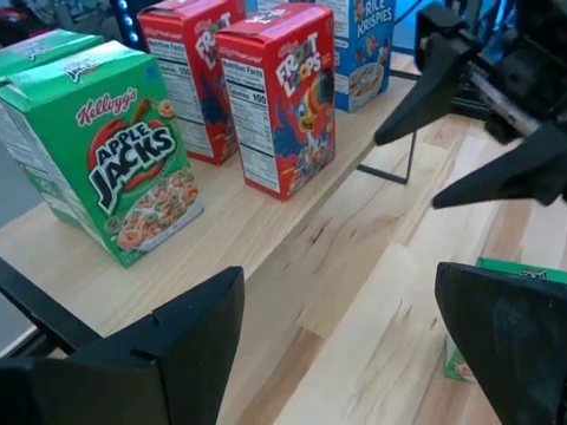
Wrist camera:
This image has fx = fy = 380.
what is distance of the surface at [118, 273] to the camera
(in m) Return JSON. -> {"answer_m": 0.266}
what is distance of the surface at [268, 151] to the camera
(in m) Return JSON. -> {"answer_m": 0.276}
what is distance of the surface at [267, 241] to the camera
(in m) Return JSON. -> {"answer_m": 0.276}
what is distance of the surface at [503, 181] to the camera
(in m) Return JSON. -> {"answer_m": 0.220}
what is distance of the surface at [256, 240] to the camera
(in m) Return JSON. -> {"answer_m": 0.278}
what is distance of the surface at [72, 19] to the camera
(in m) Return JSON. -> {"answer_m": 3.073}
